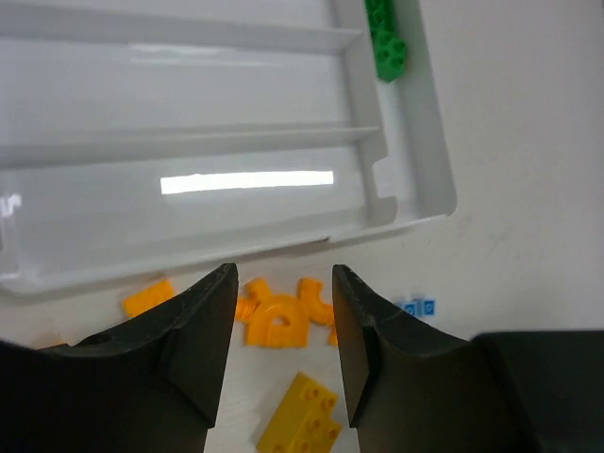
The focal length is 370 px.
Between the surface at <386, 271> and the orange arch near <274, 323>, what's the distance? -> Roughly 11.7 cm in a straight line.
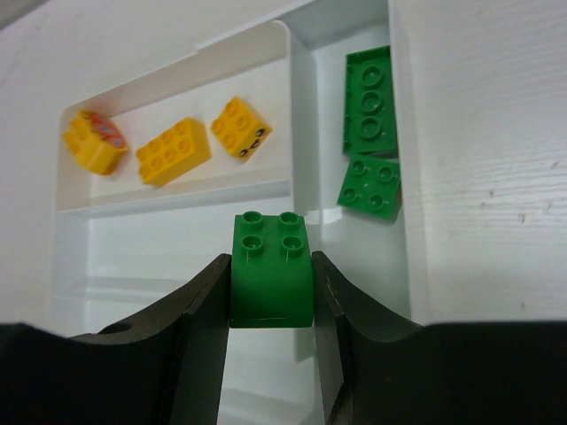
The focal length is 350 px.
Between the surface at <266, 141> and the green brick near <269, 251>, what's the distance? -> Roughly 13.2 cm in a straight line.
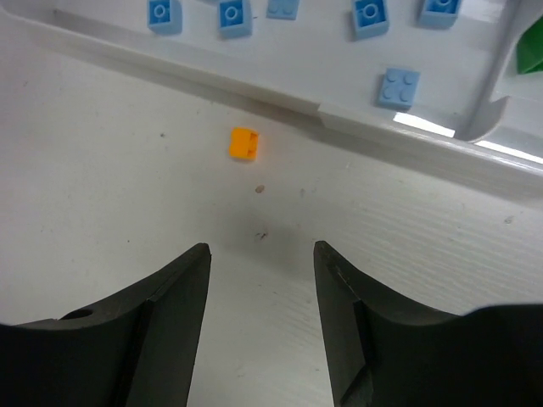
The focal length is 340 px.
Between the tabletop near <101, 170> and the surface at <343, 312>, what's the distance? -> Roughly 19.3 cm in a straight line.
